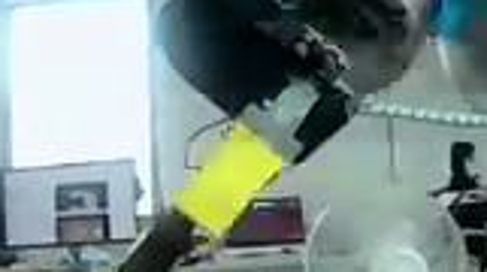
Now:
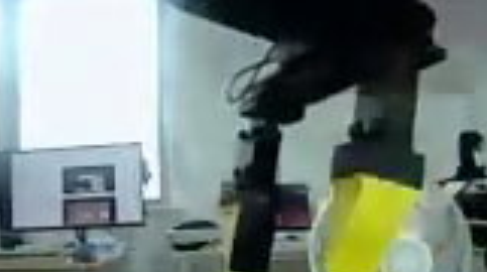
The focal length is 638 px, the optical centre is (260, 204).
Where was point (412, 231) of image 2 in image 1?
[407, 244]
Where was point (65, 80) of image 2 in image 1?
[56, 97]
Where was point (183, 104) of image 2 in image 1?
[173, 119]
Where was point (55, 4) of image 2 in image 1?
[46, 21]
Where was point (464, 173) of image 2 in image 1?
[456, 184]
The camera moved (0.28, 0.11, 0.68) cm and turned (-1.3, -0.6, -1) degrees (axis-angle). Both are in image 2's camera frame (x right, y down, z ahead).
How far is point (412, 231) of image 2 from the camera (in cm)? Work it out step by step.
Same point in image 1: (407, 244)
Lens distortion: small
Without the rotation = (407, 244) rotated by (1.3, 0.6, 1) degrees = (413, 232)
Shift in x = 413 - 412 = 1 px, too small to triangulate
Depth by eye ≈ 124.1 cm
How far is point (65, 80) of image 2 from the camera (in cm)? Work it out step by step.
Same point in image 1: (56, 97)
Lens distortion: too large to triangulate
Depth by eye ≈ 288.4 cm
